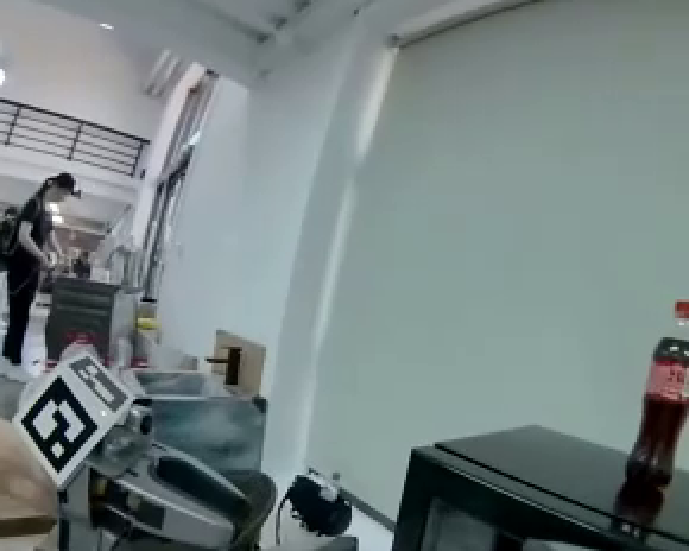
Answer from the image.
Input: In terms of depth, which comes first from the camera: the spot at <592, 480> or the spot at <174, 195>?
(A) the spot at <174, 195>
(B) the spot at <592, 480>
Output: B
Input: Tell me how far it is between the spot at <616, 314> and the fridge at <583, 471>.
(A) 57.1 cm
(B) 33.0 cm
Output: A
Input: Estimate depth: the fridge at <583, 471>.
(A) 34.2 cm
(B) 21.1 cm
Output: A
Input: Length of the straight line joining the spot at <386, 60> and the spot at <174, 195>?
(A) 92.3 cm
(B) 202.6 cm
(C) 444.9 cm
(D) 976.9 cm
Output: C
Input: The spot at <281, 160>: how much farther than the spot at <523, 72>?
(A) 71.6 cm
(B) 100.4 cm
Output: A
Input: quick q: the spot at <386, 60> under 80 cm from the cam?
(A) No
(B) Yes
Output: A
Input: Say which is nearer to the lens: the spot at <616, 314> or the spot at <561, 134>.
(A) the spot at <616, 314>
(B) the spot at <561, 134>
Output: A
